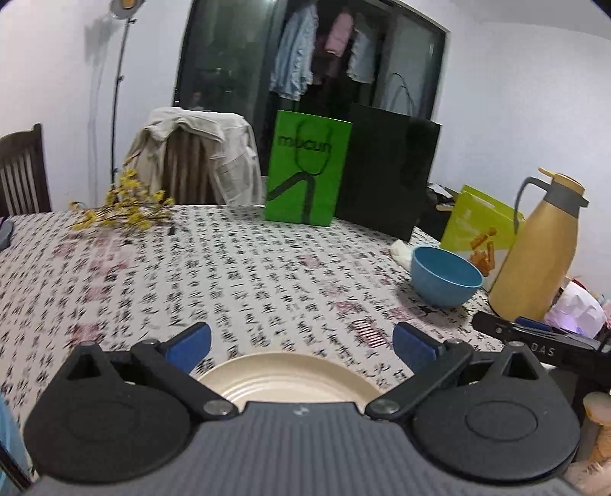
Q1. So how far away from us is the spot at pixel (478, 244) in this picture in millimeters?
A1. Roughly 606 millimeters

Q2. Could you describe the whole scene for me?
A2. This looks like a room in a home, seen from just above a table with a patterned cover. Various household items sit on the table, with chairs and white walls beyond it. Clothes hang behind a dark-framed opening at the back, and dark gripper parts fill the bottom of the view.

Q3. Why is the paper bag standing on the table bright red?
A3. The paper bag is actually bright green, not red.

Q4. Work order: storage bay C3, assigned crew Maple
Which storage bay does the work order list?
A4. Storage bay C3

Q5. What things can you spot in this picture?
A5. I can see a patterned table with a plate, a bowl, a jug, a paper bag, a dark flat screen and yellow flowers, plus chairs and hanging clothes behind it.

Q6. Does the camera see the table @ (236, 267) from a shorter distance than the cream plate @ (291, 377)? Yes or no?
A6. No

